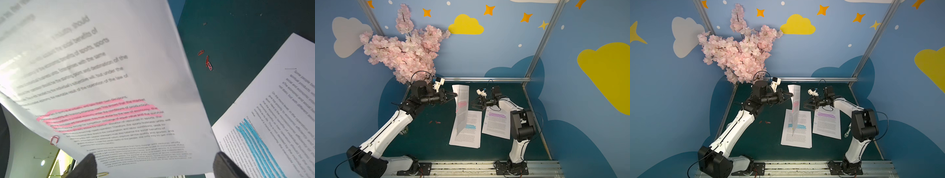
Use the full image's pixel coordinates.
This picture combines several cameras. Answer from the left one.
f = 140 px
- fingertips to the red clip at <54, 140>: 160 millimeters
